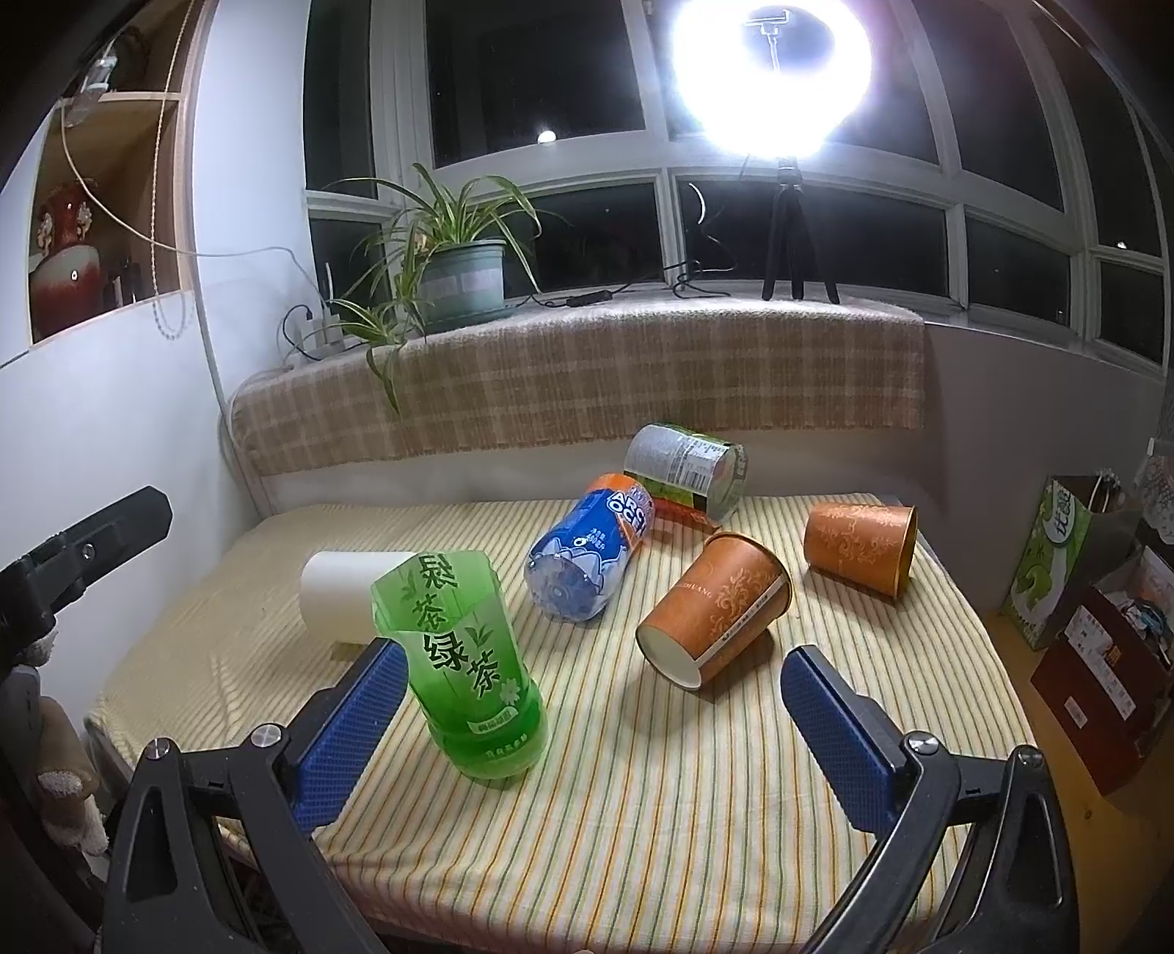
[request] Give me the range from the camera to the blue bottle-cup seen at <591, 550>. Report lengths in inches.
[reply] Roughly 12.3 inches.
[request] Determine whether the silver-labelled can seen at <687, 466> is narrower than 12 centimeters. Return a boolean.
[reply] True
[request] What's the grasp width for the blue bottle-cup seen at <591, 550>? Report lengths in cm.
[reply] Probably around 6.0 centimeters.
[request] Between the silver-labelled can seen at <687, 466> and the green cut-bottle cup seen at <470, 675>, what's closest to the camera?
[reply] Closer: the green cut-bottle cup
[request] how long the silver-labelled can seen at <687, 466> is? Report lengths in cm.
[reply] 12.2 centimeters or so.
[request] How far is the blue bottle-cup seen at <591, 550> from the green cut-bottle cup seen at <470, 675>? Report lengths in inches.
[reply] 5.9 inches or so.
